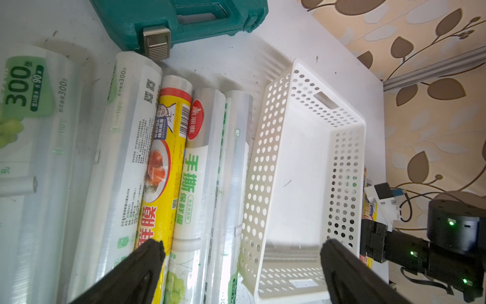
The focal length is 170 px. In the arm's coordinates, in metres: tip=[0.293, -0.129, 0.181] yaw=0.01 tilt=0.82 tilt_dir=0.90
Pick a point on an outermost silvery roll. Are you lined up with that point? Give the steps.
Outermost silvery roll: at (112, 209)
Going straight down, the gripper lands at: (180, 208)
Offset right in the picture ≈ -0.066 m
Offset up in the picture ≈ 0.008 m
Picture right, in the arm's axes = (cos(yaw), sin(yaw)) = (cos(0.01), sin(0.01)) = (1.000, 0.010)
Picture up, in the arm's axes = (-sin(yaw), cos(yaw)) = (-0.010, 1.000)
Move = offset right · picture right + offset up · picture up = -0.066 · (1.000, 0.010) + 0.008 · (-0.010, 1.000) = (-0.066, 0.007) m
Target = tip + move = (0.293, -0.129) + (-0.066, 0.007) = (0.227, -0.122) m
Length of the move = √((-0.066)² + 0.007²) = 0.066 m
Lined up (within 0.02 m)? 0.066 ≥ 0.02, so no
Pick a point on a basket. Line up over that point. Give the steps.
Basket: at (304, 192)
Going straight down, the gripper lands at: (180, 208)
Offset right in the picture ≈ 0.275 m
Offset up in the picture ≈ 0.000 m
Picture right, in the arm's axes = (cos(yaw), sin(yaw)) = (cos(0.01), sin(0.01)) = (1.000, 0.010)
Picture up, in the arm's axes = (-sin(yaw), cos(yaw)) = (-0.010, 1.000)
Move = offset right · picture right + offset up · picture up = 0.275 · (1.000, 0.010) + 0.000 · (-0.010, 1.000) = (0.275, 0.003) m
Target = tip + move = (0.293, -0.129) + (0.275, 0.003) = (0.568, -0.126) m
Length of the move = √(0.275² + 0.003²) = 0.275 m
Already lined up (within 0.02 m)? 0.275 ≥ 0.02, so no
